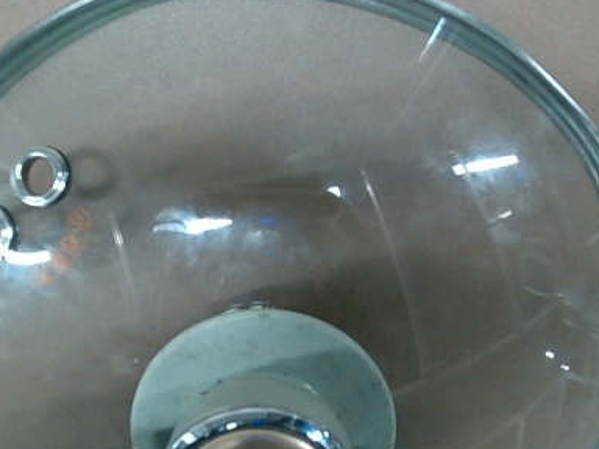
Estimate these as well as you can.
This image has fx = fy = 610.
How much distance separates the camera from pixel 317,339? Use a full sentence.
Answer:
The distance between the lens and pixel 317,339 is 14.2 cm.
